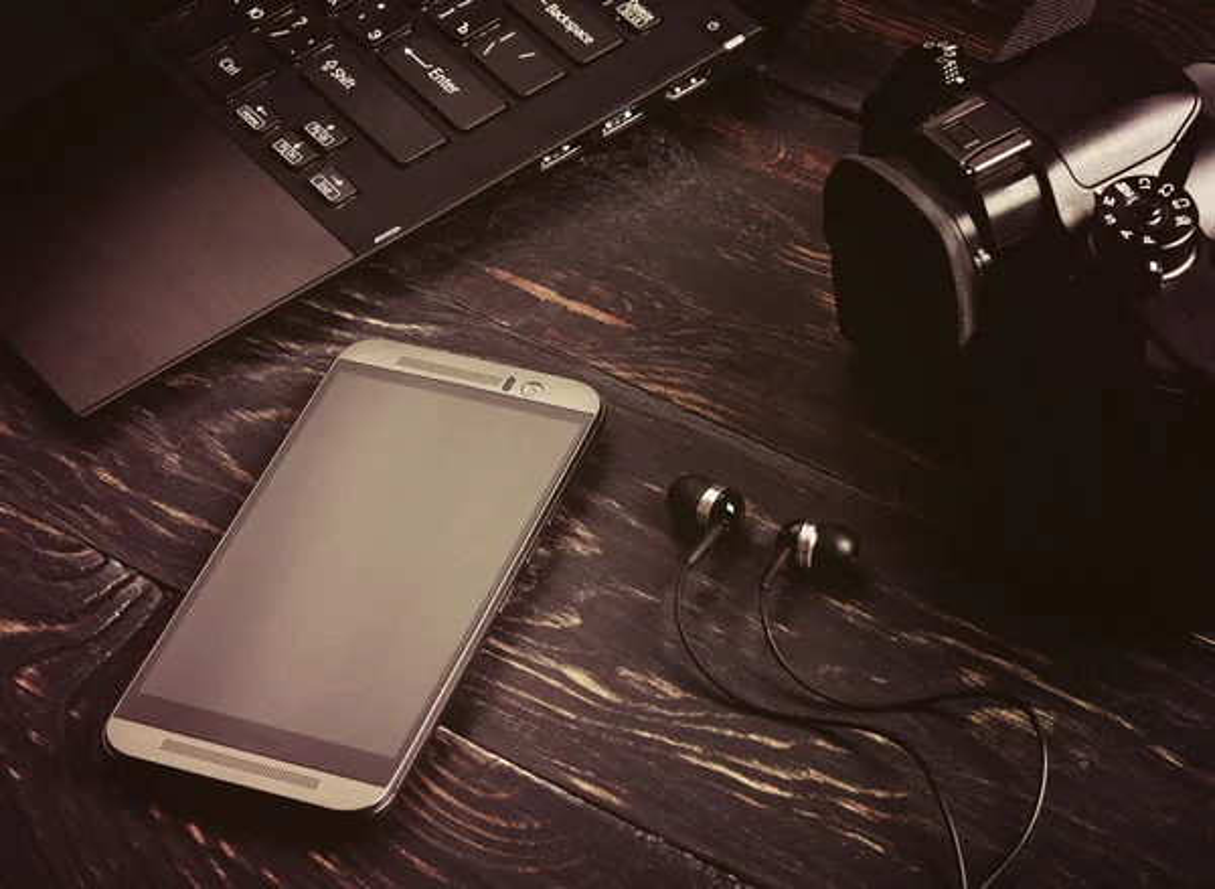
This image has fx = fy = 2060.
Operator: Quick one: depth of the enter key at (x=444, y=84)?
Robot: The enter key at (x=444, y=84) sits 586 mm from the camera.
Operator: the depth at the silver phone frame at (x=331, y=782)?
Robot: In camera coordinates, the silver phone frame at (x=331, y=782) has a depth of 486 mm.
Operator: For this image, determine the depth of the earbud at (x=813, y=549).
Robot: The earbud at (x=813, y=549) is at a depth of 510 mm.
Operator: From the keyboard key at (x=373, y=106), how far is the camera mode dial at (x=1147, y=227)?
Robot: The estimated distance from the camera mode dial at (x=1147, y=227) to the keyboard key at (x=373, y=106) is 227 mm.
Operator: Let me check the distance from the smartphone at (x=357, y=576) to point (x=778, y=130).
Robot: Measured point to point, the smartphone at (x=357, y=576) and point (x=778, y=130) are 190 mm apart.
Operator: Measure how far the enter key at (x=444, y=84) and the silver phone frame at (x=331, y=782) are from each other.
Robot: The Euclidean distance from the enter key at (x=444, y=84) to the silver phone frame at (x=331, y=782) measures 208 mm.
